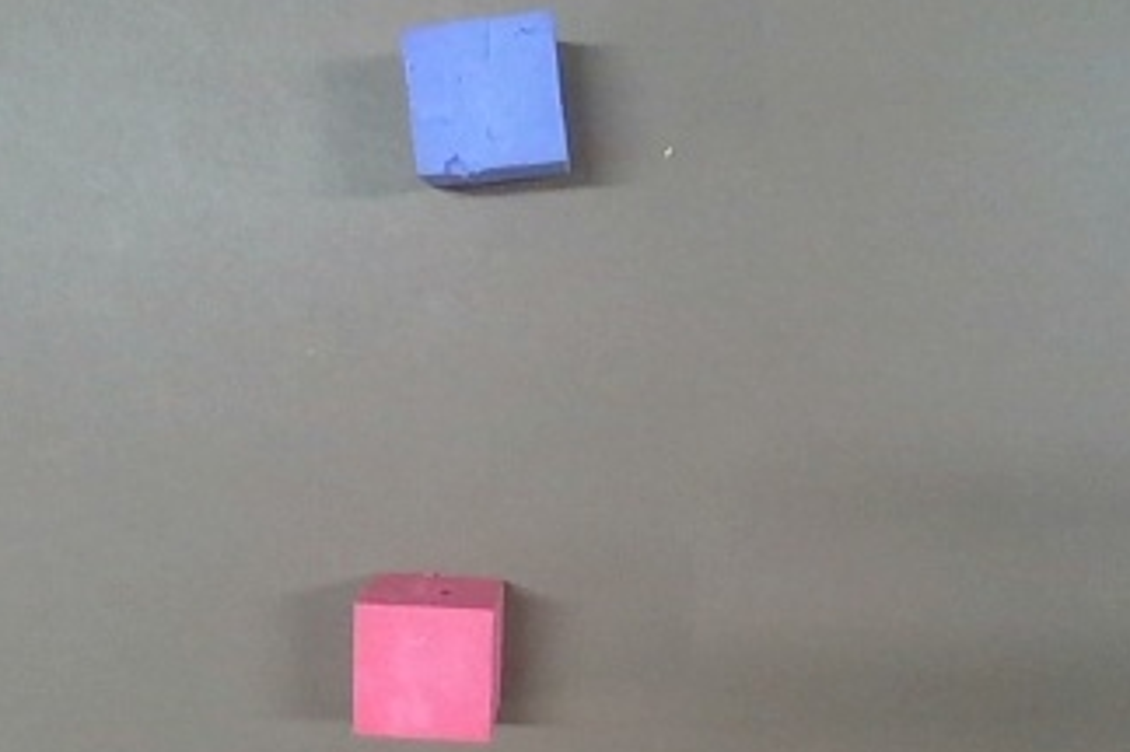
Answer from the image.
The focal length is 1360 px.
Find the true width of the block @ (432, 627). Answer in a sentence.

For the block @ (432, 627), the width is 63 mm.

